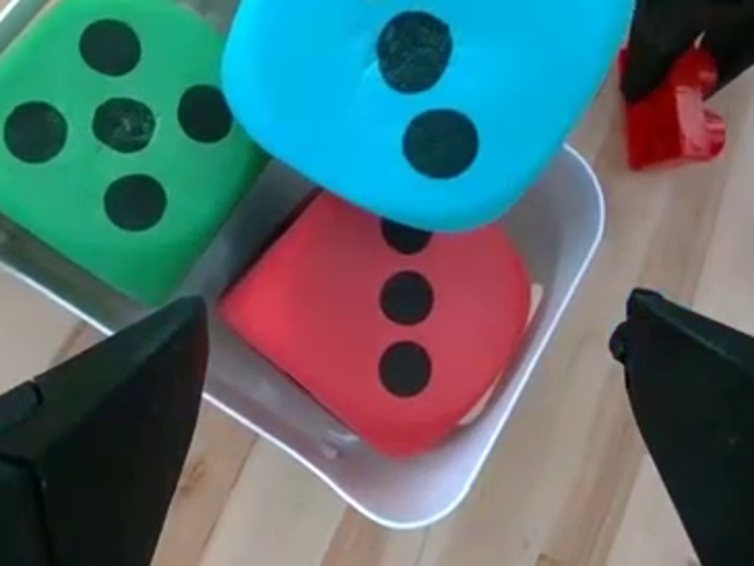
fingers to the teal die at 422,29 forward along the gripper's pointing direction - 55 millimetres
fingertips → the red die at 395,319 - 99 millimetres
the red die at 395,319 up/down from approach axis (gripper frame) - Down 49 millimetres
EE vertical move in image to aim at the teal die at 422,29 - Up
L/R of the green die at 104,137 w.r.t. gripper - Left
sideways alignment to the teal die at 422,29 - Right 5 millimetres
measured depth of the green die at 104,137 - 194 millimetres
